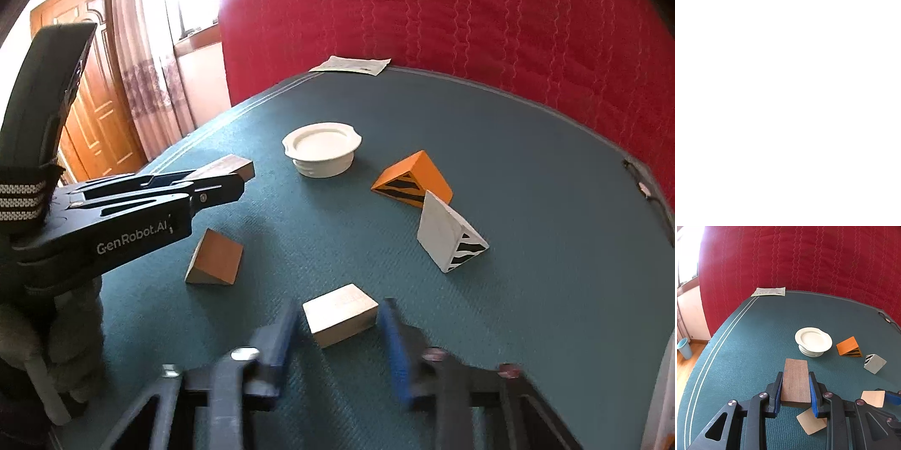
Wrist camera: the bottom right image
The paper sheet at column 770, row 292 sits 17.0 inches from the camera.
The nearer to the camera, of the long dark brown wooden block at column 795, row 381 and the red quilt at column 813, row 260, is the long dark brown wooden block.
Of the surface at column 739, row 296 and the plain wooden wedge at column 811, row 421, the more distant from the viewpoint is the surface at column 739, row 296.
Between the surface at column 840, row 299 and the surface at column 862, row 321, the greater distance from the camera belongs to the surface at column 840, row 299.
